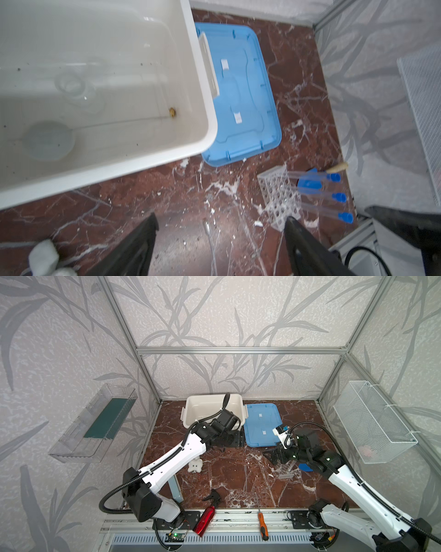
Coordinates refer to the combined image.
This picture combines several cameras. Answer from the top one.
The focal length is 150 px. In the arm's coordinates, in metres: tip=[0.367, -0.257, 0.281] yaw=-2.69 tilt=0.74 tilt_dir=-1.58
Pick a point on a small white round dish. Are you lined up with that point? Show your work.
Small white round dish: pixel (49, 140)
Going straight down, the gripper lands at: (171, 185)
Offset right in the picture ≈ -0.208 m
Offset up in the picture ≈ 0.078 m
Picture right, in the arm's axes = (cos(yaw), sin(yaw)) = (cos(-2.69), sin(-2.69)) = (-0.900, -0.436)
Picture up, in the arm's axes = (-sin(yaw), cos(yaw)) = (0.436, -0.900)
Move = offset right × picture right + offset up × picture up = -0.208 × (-0.900, -0.436) + 0.078 × (0.436, -0.900) = (0.221, 0.020) m
Target = tip + move = (0.367, -0.257) + (0.221, 0.020) = (0.588, -0.237) m
Distance to move = √(0.221² + 0.020²) = 0.222 m
Lined up (within 0.02 m)? 0.222 ≥ 0.02, so no
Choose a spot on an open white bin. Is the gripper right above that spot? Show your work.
Open white bin: pixel (200, 78)
Going straight down, the gripper lands at: (171, 185)
Offset right in the picture ≈ 0.011 m
Offset up in the picture ≈ 0.142 m
Picture right, in the arm's axes = (cos(yaw), sin(yaw)) = (cos(-2.69), sin(-2.69)) = (-0.900, -0.436)
Picture up, in the arm's axes = (-sin(yaw), cos(yaw)) = (0.436, -0.900)
Move = offset right × picture right + offset up × picture up = 0.011 × (-0.900, -0.436) + 0.142 × (0.436, -0.900) = (0.052, -0.133) m
Target = tip + move = (0.367, -0.257) + (0.052, -0.133) = (0.419, -0.390) m
Distance to move = √(0.052² + (-0.133)²) = 0.143 m
Lined up (within 0.02 m)? 0.143 ≥ 0.02, so no
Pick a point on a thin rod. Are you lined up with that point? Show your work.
Thin rod: pixel (120, 121)
Going straight down, the gripper lands at: (171, 185)
Offset right in the picture ≈ -0.107 m
Offset up in the picture ≈ 0.121 m
Picture right, in the arm's axes = (cos(yaw), sin(yaw)) = (cos(-2.69), sin(-2.69)) = (-0.900, -0.436)
Picture up, in the arm's axes = (-sin(yaw), cos(yaw)) = (0.436, -0.900)
Move = offset right × picture right + offset up × picture up = -0.107 × (-0.900, -0.436) + 0.121 × (0.436, -0.900) = (0.149, -0.062) m
Target = tip + move = (0.367, -0.257) + (0.149, -0.062) = (0.516, -0.319) m
Distance to move = √(0.149² + (-0.062)²) = 0.161 m
Lined up (within 0.02 m)? 0.161 ≥ 0.02, so no
